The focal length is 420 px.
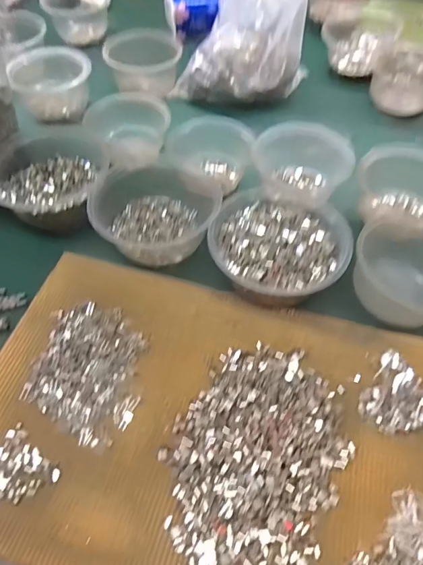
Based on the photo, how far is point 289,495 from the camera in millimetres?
318

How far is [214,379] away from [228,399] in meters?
0.026

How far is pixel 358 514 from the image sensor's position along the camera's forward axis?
31.5cm

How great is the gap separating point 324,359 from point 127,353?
0.182 meters

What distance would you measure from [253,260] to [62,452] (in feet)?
0.756

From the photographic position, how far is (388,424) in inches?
13.87

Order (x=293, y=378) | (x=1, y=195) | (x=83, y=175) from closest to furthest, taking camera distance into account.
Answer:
(x=293, y=378)
(x=1, y=195)
(x=83, y=175)

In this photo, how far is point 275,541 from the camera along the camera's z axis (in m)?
0.302

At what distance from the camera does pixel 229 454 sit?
1.083 ft

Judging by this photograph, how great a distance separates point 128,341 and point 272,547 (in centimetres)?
20.3

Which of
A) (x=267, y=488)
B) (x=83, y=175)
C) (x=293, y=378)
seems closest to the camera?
(x=267, y=488)

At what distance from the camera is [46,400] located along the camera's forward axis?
35.8 cm

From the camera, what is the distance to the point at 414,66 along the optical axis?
0.673 meters

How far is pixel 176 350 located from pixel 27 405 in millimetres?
135

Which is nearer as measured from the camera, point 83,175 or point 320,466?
point 320,466

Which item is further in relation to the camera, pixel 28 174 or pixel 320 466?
pixel 28 174

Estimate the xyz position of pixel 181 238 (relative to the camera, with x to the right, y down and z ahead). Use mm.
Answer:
(-33, -49, 472)

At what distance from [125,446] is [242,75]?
0.500 m

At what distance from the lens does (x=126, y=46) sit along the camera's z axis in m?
0.615

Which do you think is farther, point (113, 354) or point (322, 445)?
point (113, 354)

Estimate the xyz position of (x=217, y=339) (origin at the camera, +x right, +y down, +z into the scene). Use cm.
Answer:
(0.5, 5.4, 40.3)

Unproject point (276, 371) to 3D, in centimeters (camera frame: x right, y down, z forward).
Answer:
(5.8, 7.8, 37.5)

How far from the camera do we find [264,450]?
331 millimetres
